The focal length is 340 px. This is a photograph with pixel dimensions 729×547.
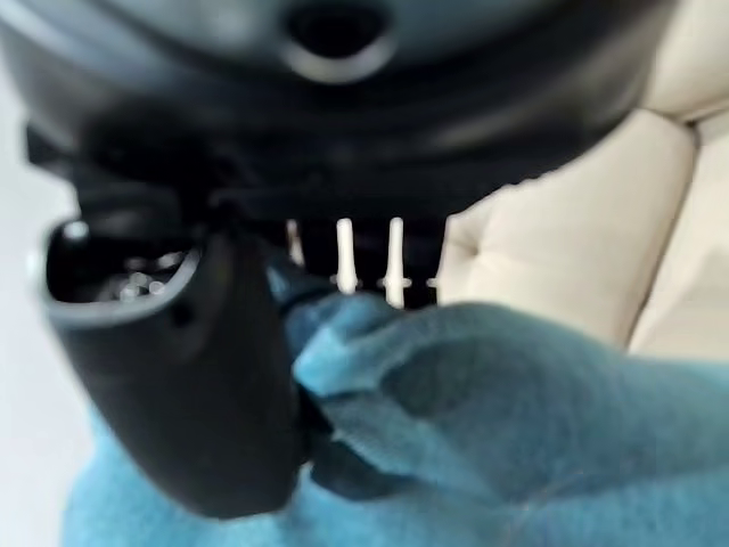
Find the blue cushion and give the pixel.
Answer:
[478,433]

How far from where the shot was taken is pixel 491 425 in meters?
0.10

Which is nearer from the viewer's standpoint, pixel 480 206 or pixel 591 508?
pixel 591 508

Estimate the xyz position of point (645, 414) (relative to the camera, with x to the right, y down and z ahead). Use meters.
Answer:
(0.081, 0.037, 0.098)

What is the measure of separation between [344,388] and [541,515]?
0.190 ft

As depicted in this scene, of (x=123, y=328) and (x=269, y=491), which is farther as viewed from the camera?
(x=269, y=491)

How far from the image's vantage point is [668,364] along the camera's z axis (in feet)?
0.38

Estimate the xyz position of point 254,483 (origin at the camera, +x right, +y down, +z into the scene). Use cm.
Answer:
(-2.5, 4.5, 7.8)

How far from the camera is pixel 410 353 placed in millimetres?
92

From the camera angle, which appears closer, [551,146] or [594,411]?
[551,146]

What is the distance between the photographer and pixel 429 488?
8.8 cm

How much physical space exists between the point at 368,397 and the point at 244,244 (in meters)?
0.05

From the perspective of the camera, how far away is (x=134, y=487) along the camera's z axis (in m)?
0.09

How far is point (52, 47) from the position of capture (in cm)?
4.1

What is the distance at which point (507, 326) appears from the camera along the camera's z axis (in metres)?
0.10

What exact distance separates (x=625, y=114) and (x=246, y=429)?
0.09 m

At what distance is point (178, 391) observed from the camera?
0.203 ft

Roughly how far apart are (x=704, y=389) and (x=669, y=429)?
0.02m
